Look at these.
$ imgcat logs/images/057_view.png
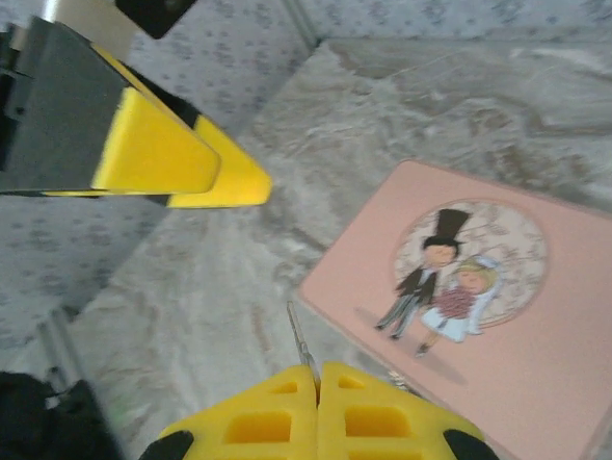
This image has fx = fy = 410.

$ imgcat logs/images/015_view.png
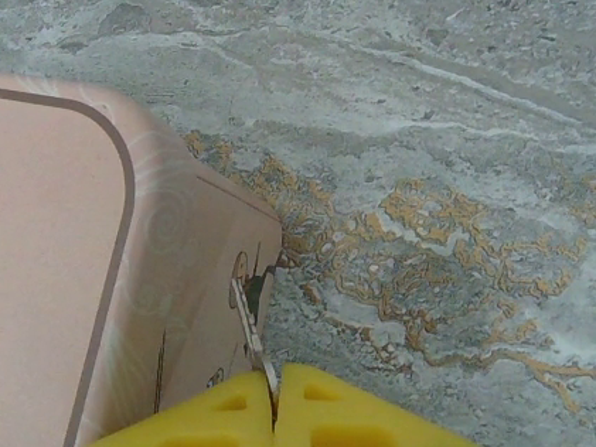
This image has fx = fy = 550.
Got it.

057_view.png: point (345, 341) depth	0.42 m
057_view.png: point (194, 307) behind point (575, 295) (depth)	0.30 m
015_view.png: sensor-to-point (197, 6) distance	0.17 m
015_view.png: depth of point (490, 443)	0.14 m
